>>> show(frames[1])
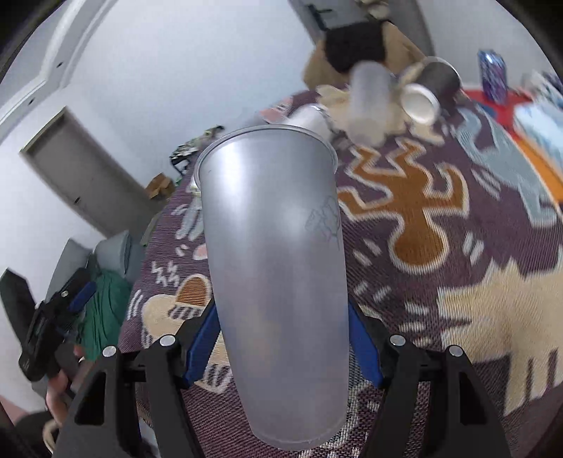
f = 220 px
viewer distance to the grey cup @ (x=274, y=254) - 8.9 cm
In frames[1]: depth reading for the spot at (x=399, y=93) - 28.6 cm
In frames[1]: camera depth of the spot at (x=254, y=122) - 36.2 cm
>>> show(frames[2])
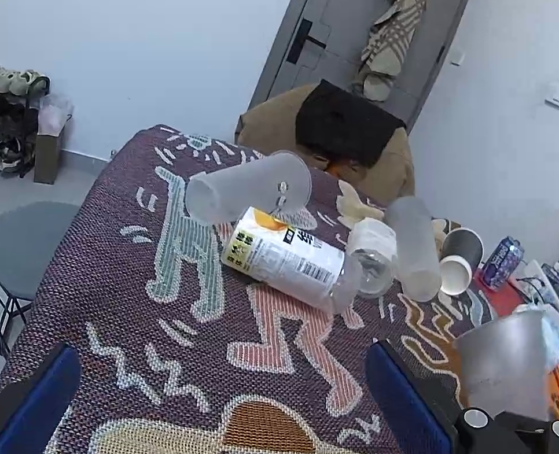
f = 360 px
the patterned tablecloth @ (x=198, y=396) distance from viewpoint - 21.8 cm
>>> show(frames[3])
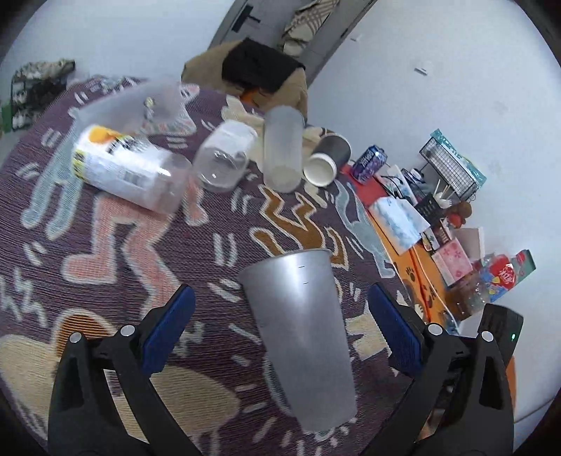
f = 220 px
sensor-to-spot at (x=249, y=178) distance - 32.5 cm
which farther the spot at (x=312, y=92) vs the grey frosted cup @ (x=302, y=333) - the spot at (x=312, y=92)
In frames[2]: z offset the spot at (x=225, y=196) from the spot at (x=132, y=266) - 10.1 cm
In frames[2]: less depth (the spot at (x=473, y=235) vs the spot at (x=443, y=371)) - the spot at (x=443, y=371)
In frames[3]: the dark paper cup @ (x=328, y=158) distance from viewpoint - 38.1 cm
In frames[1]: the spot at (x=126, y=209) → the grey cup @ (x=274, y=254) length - 289.6 cm
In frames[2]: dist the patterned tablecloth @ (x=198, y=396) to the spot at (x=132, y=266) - 12.8 cm
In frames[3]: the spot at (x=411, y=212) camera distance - 44.5 cm
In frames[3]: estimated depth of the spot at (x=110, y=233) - 16.1 cm
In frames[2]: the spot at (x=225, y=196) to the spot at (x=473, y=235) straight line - 48.0 cm
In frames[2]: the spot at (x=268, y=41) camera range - 157.2 cm
